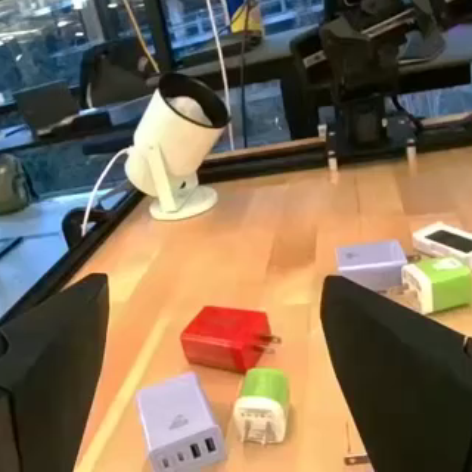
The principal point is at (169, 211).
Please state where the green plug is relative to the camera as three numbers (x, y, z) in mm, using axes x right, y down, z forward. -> (56, 114, 289)
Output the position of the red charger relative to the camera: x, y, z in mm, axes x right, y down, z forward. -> (43, 95, 357)
